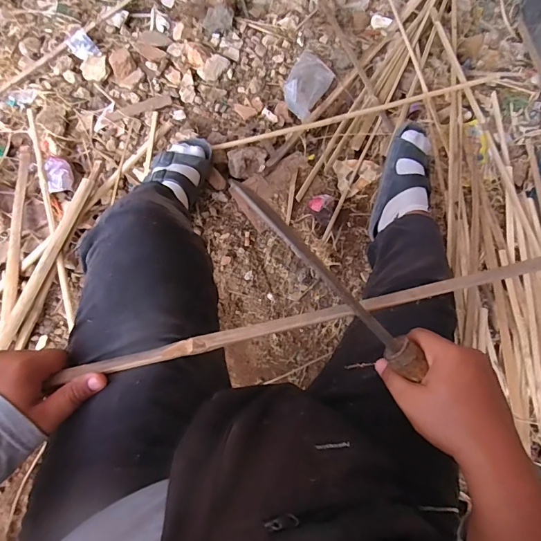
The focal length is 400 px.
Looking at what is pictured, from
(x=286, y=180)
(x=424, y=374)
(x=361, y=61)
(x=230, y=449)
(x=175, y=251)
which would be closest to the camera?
(x=230, y=449)

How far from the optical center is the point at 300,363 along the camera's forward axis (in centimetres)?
79.4

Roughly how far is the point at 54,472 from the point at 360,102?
980 mm

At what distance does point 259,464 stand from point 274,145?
782mm

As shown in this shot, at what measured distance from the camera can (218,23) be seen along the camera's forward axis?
1.069m

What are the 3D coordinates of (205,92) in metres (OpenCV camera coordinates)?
(-0.167, -0.454, 1.024)

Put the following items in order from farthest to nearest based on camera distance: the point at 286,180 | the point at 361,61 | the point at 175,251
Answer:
1. the point at 361,61
2. the point at 286,180
3. the point at 175,251

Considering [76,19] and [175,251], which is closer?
[175,251]

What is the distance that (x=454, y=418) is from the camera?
33.9cm

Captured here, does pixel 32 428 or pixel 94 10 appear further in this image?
pixel 94 10

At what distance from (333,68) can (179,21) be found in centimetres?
43.4

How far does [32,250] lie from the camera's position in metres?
0.836

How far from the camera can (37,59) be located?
3.363 feet

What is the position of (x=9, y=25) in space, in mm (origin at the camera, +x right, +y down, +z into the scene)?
(-689, -645, 1059)

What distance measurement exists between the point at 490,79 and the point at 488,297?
555 millimetres

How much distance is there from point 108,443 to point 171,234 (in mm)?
209

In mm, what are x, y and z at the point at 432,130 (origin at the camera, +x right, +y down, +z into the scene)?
(377, -327, 938)

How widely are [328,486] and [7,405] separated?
0.900 ft

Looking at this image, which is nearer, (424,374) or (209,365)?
(424,374)

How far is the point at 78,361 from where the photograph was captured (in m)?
0.393

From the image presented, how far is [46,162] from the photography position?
0.846 meters

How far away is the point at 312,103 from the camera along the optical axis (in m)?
1.033

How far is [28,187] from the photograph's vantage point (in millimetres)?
889
